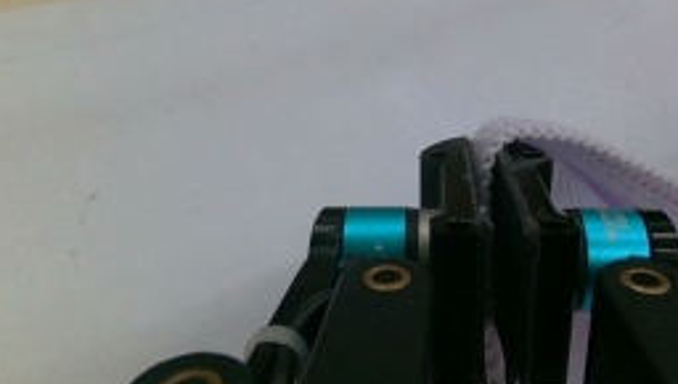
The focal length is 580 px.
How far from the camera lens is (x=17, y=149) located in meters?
0.184

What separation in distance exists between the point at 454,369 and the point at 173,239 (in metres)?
0.107

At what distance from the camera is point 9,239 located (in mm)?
167

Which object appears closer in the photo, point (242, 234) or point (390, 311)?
point (390, 311)

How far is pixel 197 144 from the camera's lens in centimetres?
18.9

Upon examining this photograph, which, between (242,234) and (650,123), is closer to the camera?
(242,234)

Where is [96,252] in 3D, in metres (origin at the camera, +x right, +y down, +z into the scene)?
(-0.064, 0.016, 0.166)

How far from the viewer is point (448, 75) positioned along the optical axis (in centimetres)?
21.3

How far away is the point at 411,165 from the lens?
187 mm

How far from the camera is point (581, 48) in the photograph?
22.7 centimetres

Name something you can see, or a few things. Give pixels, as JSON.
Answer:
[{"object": "ribbed hem", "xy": [602, 173]}]

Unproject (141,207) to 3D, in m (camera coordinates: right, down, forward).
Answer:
(-0.055, 0.004, 0.174)

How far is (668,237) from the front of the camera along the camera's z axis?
74mm

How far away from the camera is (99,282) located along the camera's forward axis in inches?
6.34

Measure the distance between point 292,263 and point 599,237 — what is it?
10.4 centimetres

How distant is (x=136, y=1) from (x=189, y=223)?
0.103 meters

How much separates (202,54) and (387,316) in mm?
170

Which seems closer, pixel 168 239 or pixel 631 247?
pixel 631 247
